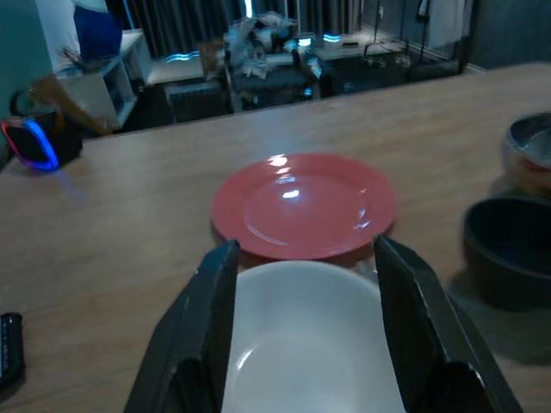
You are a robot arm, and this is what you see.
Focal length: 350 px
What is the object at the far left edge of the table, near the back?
A dark device with glowing lights
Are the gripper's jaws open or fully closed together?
The gripper's jaws are open, with a gap between them.
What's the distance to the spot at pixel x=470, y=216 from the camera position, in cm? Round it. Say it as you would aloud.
twenty-nine centimetres
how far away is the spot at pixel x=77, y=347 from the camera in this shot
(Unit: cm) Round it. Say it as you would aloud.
twenty-nine centimetres
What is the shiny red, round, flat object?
A plate
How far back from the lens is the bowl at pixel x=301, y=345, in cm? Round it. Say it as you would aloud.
twenty-six centimetres
